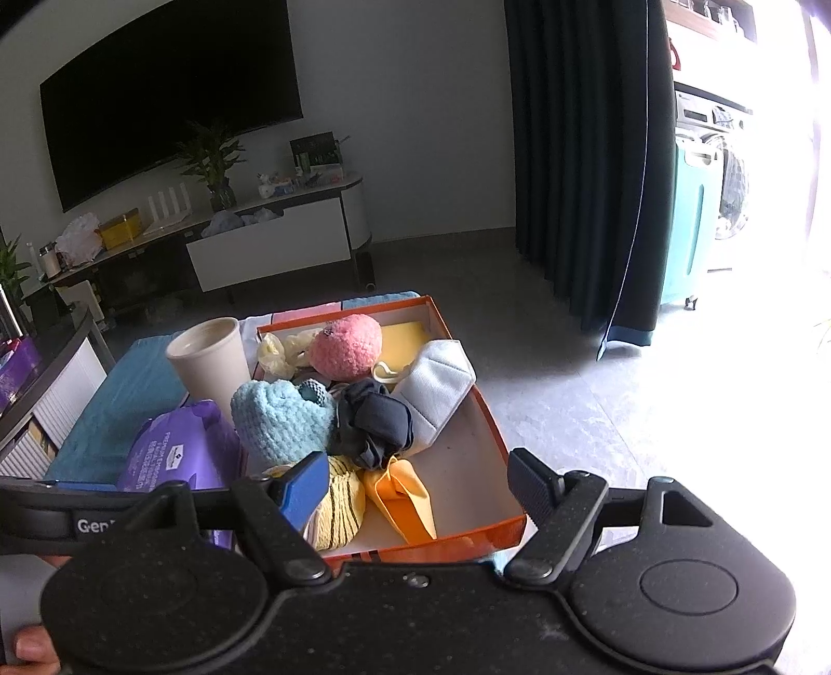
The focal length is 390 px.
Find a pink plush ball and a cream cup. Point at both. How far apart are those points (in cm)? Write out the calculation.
Pink plush ball: pixel (345, 345), depth: about 37.6 cm
Cream cup: pixel (210, 356), depth: about 33.9 cm
Difference across the image: about 13.2 cm
Depth difference = 37.6 - 33.9 = 3.7 cm
Straight-line distance = sqrt(difference across the image^2 + depth difference^2) = sqrt(13.2^2 + 3.7^2) = 13.7 cm
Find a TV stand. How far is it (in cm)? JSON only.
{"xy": [270, 243], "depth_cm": 126.3}
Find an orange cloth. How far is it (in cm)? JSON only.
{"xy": [402, 493], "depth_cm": 26.5}
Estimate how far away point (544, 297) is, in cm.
134.4
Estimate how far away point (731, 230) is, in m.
1.283
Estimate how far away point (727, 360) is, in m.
0.965
